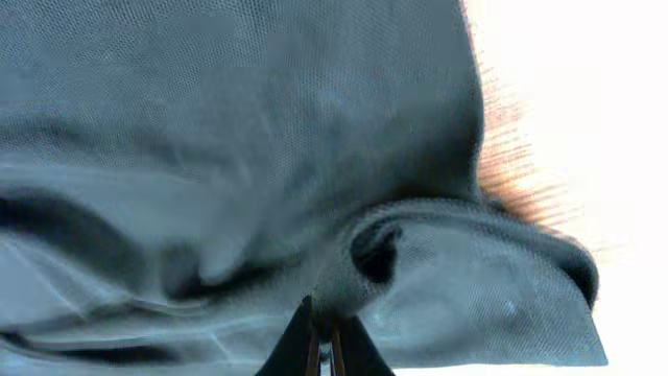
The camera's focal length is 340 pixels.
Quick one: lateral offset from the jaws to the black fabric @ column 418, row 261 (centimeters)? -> 3 right
